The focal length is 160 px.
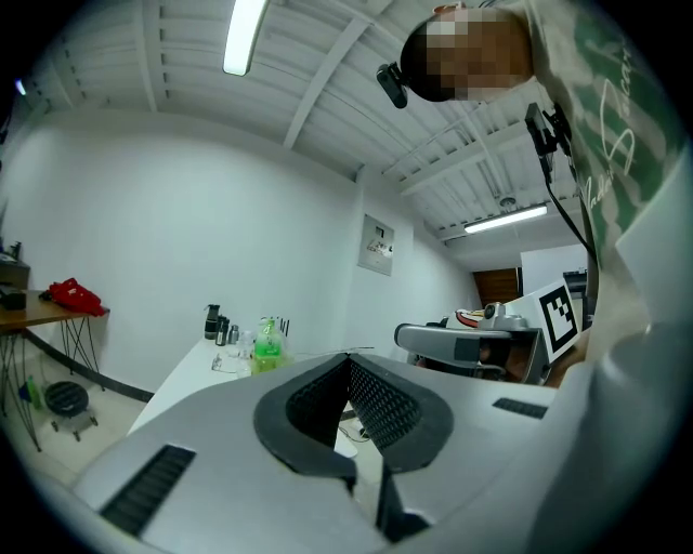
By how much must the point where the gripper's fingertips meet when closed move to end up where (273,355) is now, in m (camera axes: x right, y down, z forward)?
(-0.321, 0.292, 0.525)

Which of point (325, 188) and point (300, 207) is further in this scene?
point (325, 188)

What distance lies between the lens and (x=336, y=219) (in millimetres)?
1731

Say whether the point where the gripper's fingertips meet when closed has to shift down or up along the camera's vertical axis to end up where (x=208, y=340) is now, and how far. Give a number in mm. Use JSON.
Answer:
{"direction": "down", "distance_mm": 402}

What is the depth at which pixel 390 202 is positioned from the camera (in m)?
1.96

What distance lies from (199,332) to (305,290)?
0.98 m

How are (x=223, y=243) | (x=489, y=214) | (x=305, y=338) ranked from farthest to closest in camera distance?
(x=489, y=214), (x=305, y=338), (x=223, y=243)

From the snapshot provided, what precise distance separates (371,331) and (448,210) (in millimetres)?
2388

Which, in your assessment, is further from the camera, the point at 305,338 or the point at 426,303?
the point at 426,303

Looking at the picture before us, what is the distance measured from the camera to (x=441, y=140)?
1.29 m

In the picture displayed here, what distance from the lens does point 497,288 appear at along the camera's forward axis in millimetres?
3677

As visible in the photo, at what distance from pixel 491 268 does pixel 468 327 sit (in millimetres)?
4215

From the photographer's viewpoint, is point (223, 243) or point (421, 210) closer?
point (223, 243)

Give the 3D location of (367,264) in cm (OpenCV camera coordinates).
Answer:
(22.3, -11.7, 166.5)

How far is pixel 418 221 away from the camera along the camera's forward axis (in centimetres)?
271.9

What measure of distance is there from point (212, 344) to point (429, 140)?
264.2cm

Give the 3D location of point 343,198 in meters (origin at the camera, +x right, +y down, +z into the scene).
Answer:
(-0.025, -0.909, 1.811)

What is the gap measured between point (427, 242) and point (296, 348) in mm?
2728

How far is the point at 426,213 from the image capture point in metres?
2.66

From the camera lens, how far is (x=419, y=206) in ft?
8.19

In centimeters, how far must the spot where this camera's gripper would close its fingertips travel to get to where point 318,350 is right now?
154.1

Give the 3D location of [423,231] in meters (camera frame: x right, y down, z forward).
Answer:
(1.429, -0.826, 2.781)

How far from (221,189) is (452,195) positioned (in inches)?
112.99

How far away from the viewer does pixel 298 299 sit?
145.2 centimetres

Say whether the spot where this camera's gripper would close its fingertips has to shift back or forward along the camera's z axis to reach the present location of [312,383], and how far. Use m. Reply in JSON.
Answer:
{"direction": "back", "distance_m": 0.031}

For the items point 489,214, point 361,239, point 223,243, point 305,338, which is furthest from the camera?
point 489,214

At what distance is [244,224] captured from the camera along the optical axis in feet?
4.12
